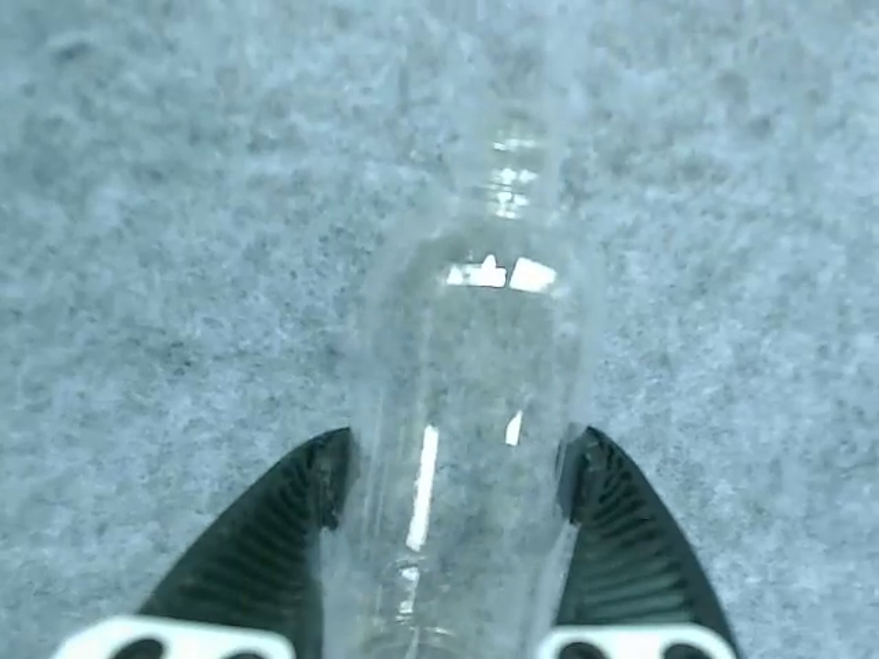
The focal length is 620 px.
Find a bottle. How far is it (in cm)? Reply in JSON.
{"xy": [477, 328], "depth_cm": 11.3}
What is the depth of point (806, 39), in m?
0.11
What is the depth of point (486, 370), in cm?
11.5
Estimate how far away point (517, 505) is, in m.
0.12
